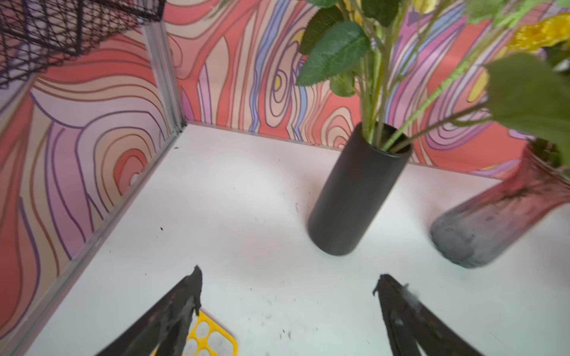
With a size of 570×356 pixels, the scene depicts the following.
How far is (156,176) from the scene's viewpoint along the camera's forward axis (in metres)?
0.411

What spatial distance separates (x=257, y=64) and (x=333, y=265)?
1.434 feet

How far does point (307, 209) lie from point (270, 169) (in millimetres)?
128

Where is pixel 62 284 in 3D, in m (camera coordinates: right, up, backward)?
(-0.326, -0.150, -0.289)

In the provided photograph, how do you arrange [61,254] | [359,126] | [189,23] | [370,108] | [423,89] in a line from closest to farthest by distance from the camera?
[370,108]
[359,126]
[61,254]
[189,23]
[423,89]

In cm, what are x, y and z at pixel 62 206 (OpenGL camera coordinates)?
(-33.6, -4.5, -29.7)

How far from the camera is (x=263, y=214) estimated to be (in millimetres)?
391

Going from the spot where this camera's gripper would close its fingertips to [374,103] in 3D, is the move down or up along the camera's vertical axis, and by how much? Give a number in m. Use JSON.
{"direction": "up", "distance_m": 0.120}

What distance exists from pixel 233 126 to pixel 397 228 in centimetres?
47.8

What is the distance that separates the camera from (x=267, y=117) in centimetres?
55.1

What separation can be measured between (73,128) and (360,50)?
0.405 m

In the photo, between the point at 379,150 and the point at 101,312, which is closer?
the point at 379,150

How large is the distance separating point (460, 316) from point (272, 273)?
31.2 centimetres

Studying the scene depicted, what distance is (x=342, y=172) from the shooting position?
260 mm

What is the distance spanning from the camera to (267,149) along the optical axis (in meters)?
0.522

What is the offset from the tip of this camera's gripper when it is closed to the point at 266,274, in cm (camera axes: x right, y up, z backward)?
(-3.1, -10.0, -22.3)

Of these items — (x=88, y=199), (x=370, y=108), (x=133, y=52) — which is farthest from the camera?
(x=133, y=52)

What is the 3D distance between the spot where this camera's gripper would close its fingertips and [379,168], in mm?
182

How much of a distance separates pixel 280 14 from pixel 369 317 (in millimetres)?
539

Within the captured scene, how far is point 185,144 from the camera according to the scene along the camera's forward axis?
0.488m

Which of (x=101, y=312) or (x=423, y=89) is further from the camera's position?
(x=423, y=89)

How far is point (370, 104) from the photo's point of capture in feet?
0.690

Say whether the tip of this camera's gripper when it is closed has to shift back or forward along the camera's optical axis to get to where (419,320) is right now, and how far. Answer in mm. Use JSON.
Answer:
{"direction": "back", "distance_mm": 29}

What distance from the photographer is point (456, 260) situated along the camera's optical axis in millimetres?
375

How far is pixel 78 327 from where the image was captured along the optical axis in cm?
24.6

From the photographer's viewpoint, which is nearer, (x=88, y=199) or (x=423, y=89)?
(x=88, y=199)

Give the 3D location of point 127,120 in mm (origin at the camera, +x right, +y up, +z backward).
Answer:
(-319, 102, -400)
